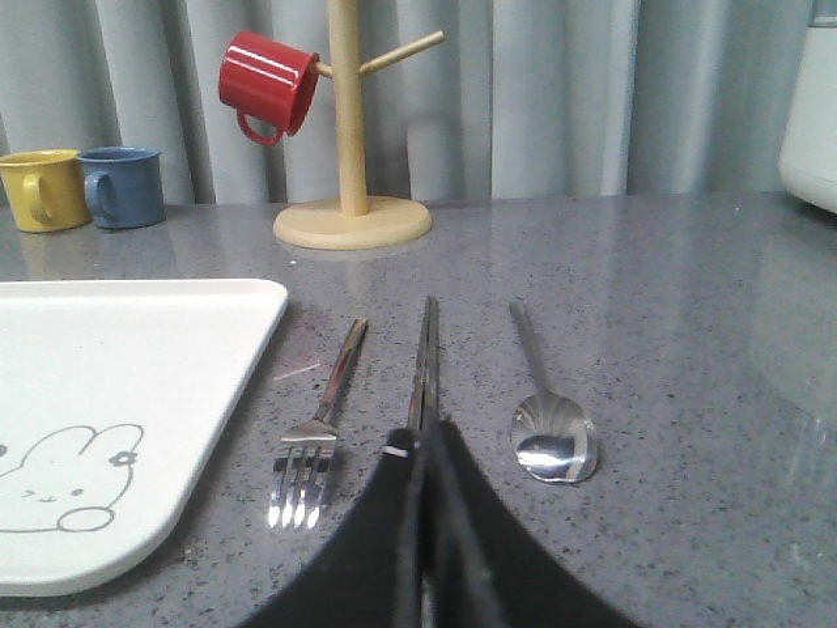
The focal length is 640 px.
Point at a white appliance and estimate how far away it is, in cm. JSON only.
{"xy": [811, 106], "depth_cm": 55.5}
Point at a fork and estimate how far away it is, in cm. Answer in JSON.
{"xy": [321, 419], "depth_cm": 28.6}
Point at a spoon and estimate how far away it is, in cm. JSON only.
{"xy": [552, 438], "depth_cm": 28.2}
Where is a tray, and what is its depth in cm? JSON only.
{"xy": [119, 380], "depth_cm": 34.7}
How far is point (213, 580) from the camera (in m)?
0.220
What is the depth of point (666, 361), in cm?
35.2
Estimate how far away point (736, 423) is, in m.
0.296
